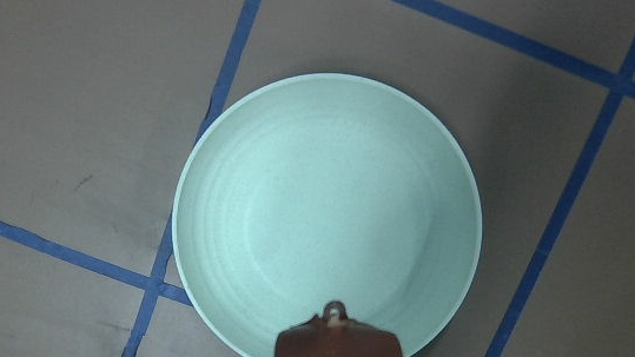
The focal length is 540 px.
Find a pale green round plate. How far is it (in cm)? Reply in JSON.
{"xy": [328, 190], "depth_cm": 37.0}
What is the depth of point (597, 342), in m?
0.381
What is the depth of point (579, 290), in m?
0.376
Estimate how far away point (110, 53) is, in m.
0.365
